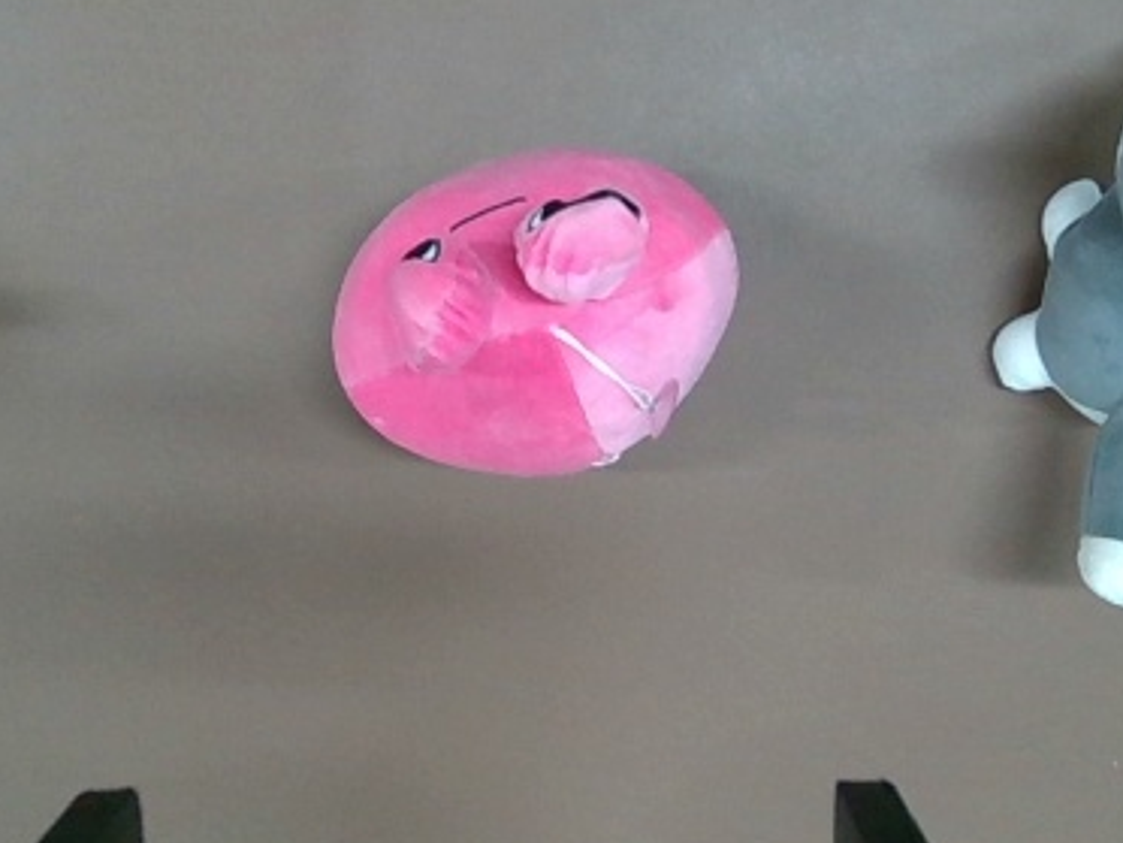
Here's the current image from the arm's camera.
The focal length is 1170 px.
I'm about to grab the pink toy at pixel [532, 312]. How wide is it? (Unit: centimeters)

Width-wise, the pink toy at pixel [532, 312] comes in at 17.6 centimetres.

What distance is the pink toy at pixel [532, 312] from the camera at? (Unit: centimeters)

The range from the camera to the pink toy at pixel [532, 312] is 46.8 centimetres.

